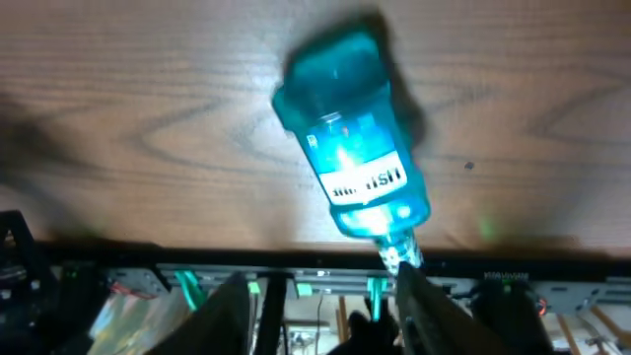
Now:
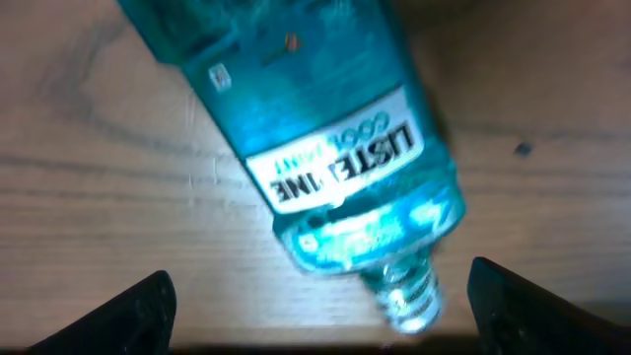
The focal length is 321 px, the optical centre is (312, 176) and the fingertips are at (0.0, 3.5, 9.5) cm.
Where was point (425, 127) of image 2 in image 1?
[408, 168]
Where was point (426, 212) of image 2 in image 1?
[405, 211]
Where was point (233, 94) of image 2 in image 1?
[316, 147]
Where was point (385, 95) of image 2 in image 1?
[387, 153]
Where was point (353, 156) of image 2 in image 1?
[370, 179]
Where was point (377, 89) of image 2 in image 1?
[383, 151]
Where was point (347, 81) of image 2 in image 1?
[368, 147]
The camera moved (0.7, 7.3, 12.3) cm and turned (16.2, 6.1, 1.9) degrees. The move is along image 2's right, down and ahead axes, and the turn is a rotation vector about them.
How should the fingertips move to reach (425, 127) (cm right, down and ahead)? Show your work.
Match in image 1: (408, 168)
Lens distortion: small
With the camera's turn undone = (408, 168) rotated by (-16.2, -6.1, -1.9) degrees = (375, 257)
Disparity in y = 257 - 127 = 130 px
Pixels from centre = 257 - 176 = 81 px
Depth = (focal length · move down - pixels from centre · move ahead) / disparity = (321 · 7.3 - 81 · 12.3) / 130 = (2343.3 - 996.3) / 130 = 1347 / 130 = 10.4 cm
Right of the camera = (x - centre x) · depth / focal length = (425 - 312) · 10.4 / 321 = 3.7 cm
Down from the camera = (y - centre y) · depth / focal length = (127 - 176) · 10.4 / 321 = -1.6 cm
From the fingertips = (right, down, depth) - fingertips = (3.7, -1.6, 10.4) - (0.0, 3.5, 9.5) = (3.7, -5.1, 0.9) cm
Would the fingertips close on that exact spot? no
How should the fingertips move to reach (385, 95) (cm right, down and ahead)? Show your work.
Match in image 1: (387, 153)
Lens distortion: small
With the camera's turn undone = (387, 153) rotated by (-16.2, -6.1, -1.9) degrees = (353, 243)
Disparity in y = 243 - 95 = 148 px
Pixels from centre = 243 - 176 = 67 px
Depth = (focal length · move down - pixels from centre · move ahead) / disparity = (321 · 7.3 - 67 · 12.3) / 148 = (2343.3 - 824.1) / 148 = 1519.2 / 148 = 10.3 cm
Right of the camera = (x - centre x) · depth / focal length = (385 - 312) · 10.3 / 321 = 2.3 cm
Down from the camera = (y - centre y) · depth / focal length = (95 - 176) · 10.3 / 321 = -2.6 cm
From the fingertips = (right, down, depth) - fingertips = (2.3, -2.6, 10.3) - (0.0, 3.5, 9.5) = (2.3, -6.1, 0.8) cm
Would the fingertips close on that exact spot? no
